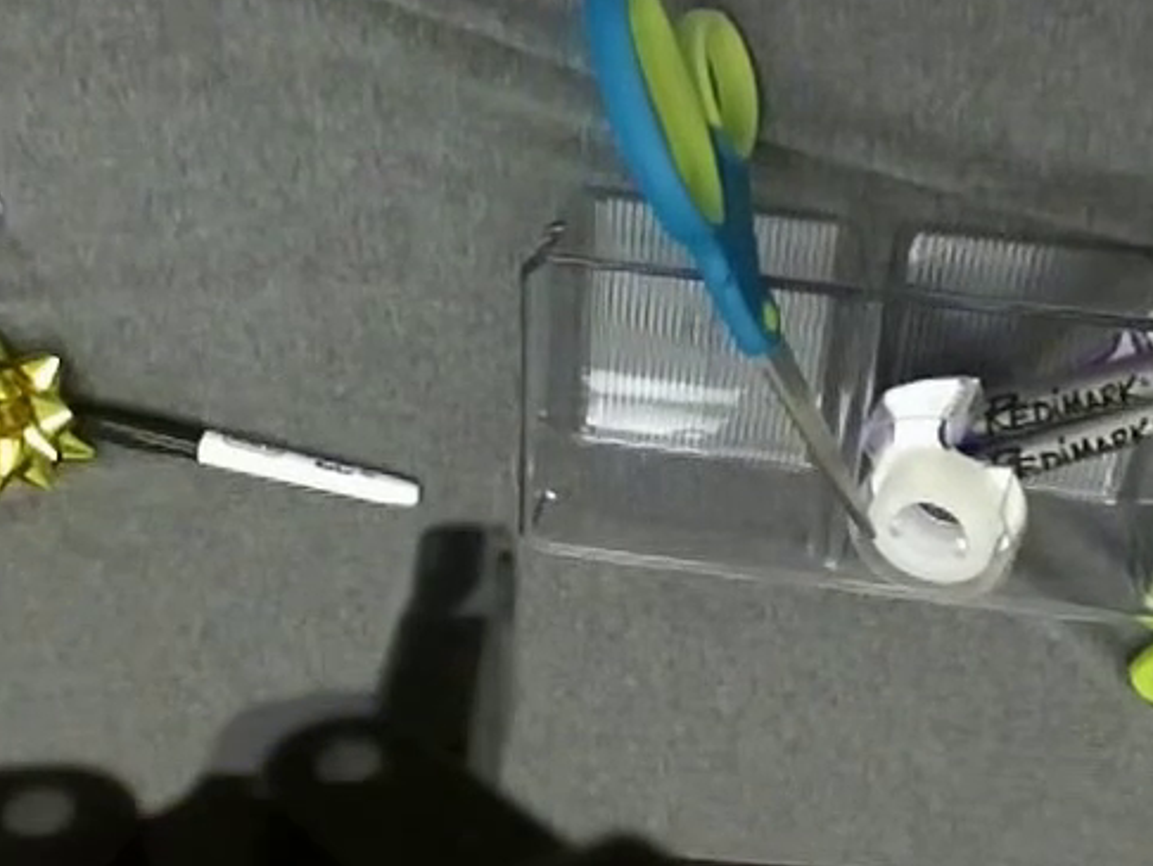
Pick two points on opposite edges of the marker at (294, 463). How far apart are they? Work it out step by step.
Real span ≈ 13.6 cm
Edge pixels: (77, 417), (418, 490)
Span in pixels = √((418 - 77)² + (490 - 417)²) = 349 px
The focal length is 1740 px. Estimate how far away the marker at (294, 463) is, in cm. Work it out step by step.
Depth = focal length × real span / span in pixels = 1740 × 13.6 / 349 = 67.8 cm
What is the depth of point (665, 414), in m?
0.642
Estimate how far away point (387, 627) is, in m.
0.746
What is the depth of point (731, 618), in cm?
71.6
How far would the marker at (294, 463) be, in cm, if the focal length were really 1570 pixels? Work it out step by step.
Depth = focal length × real span / span in pixels = 1570 × 13.6 / 349 = 61.2 cm
